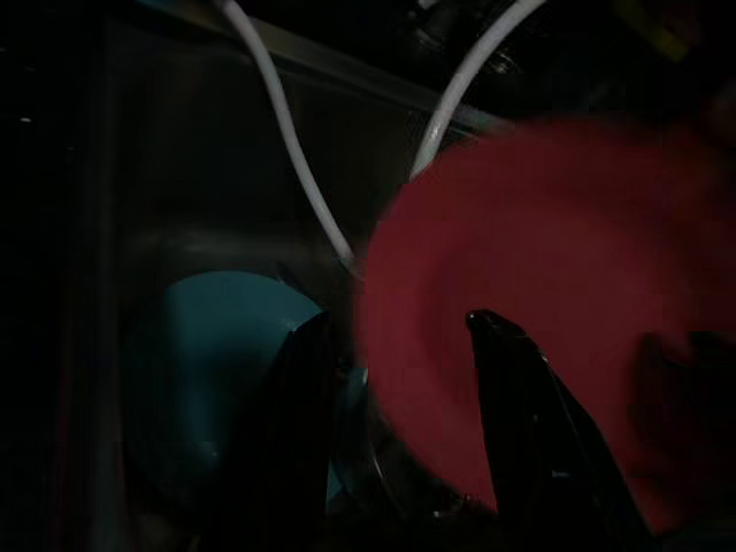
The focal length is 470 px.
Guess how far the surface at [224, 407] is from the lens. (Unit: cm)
35.8 cm.
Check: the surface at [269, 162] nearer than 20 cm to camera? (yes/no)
No.
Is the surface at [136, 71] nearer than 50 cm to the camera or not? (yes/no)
Yes.
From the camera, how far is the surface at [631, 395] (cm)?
21.8 cm.
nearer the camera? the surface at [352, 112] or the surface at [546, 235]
The surface at [546, 235].
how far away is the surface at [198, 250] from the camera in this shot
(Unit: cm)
41.4 cm.
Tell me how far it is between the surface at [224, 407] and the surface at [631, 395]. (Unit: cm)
27.8 cm.
